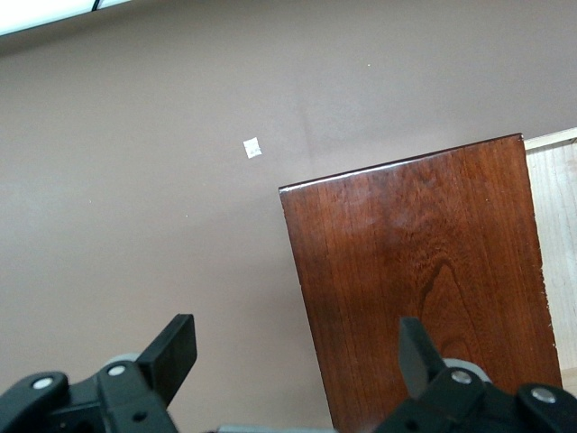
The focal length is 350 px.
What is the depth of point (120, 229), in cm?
62.2
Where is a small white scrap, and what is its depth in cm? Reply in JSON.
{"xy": [253, 149], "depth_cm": 58.2}
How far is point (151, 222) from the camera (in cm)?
61.5
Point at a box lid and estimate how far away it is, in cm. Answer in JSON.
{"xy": [424, 271], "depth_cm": 37.3}
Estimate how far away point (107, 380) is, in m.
0.095
